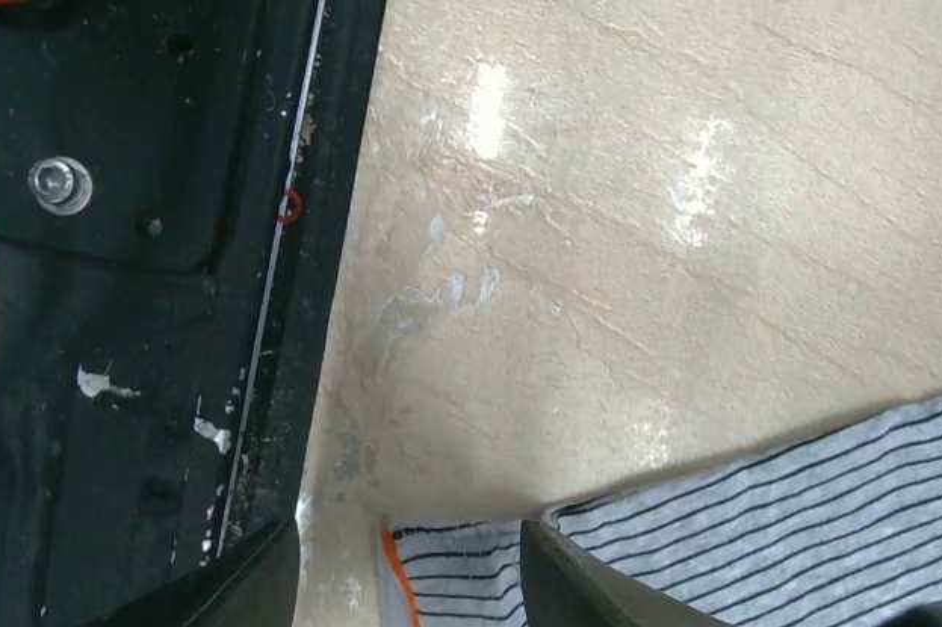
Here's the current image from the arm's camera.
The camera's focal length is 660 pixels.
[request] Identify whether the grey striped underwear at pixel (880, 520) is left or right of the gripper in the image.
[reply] right
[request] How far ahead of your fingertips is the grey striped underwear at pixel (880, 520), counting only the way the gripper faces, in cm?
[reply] 2.2 centimetres
